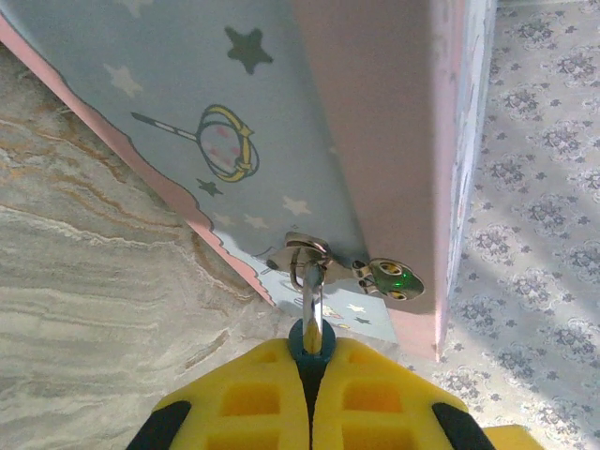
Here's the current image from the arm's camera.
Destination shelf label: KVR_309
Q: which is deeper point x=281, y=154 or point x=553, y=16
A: point x=553, y=16
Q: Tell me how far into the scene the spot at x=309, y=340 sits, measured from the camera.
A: around 8.1 cm
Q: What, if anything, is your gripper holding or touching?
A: The gripper's tips are at a small shiny metal piece on the pink and blue box.
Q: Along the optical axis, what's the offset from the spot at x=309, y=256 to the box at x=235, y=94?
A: around -3.6 cm
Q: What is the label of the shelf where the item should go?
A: Shelf KVR_309
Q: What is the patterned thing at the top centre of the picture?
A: It is a pink and pale blue box decorated with stars.
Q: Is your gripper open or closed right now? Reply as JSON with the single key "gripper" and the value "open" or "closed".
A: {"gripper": "closed"}
